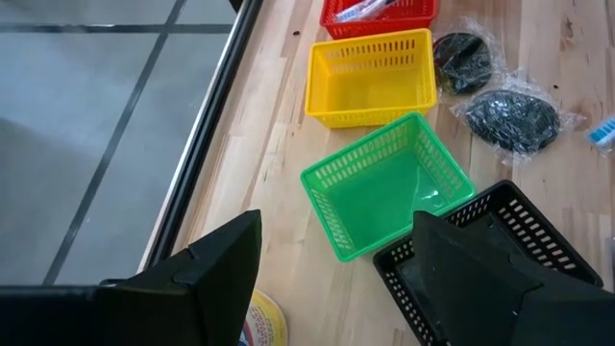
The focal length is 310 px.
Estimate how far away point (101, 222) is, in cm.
156.5
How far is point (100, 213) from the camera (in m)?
1.59
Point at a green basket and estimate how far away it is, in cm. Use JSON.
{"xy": [394, 176], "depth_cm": 38.2}
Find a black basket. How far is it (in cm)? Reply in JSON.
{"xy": [501, 214], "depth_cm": 32.5}
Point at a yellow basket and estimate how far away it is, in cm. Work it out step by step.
Pixel: (370, 73)
Edges: (364, 36), (373, 124)
Span in pixels = √((373 - 364)² + (124 - 36)²) = 88 px
True span ≈ 11.6 cm
Depth = focal length × true span / span in pixels = 310 × 11.6 / 88 = 40.9 cm
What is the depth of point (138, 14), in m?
2.13
